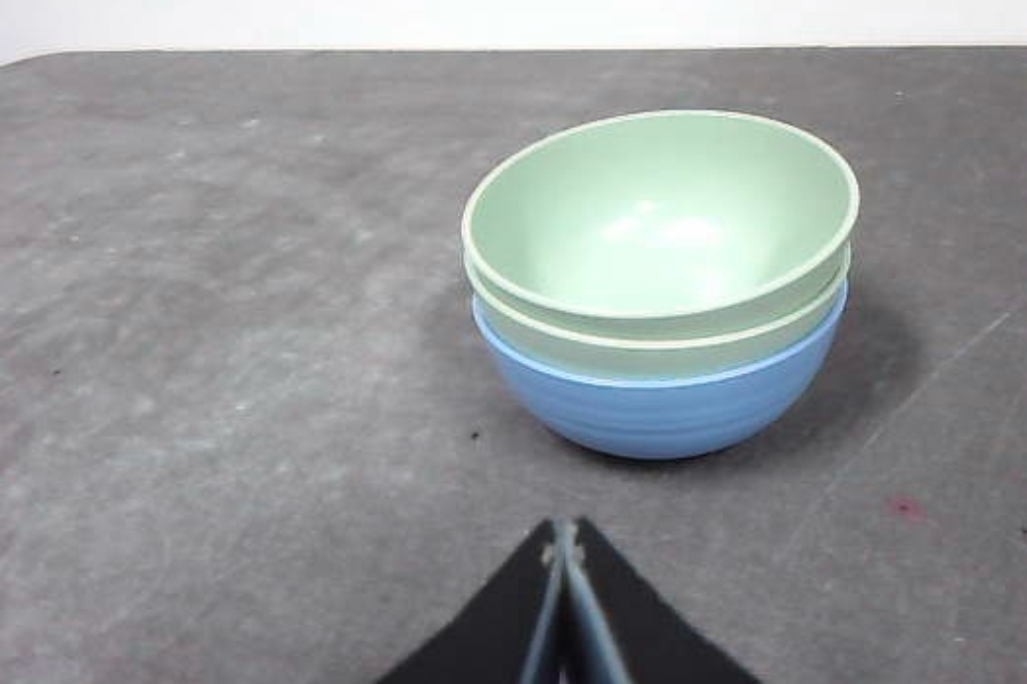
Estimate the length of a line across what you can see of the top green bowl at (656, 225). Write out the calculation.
Actual span ≈ 12.7 cm
Opposite edges: (464, 224), (851, 224)
Apparent span = 851 - 464 = 387 px
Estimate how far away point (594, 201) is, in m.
0.355
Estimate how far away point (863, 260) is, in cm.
42.8
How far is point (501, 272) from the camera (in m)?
0.317
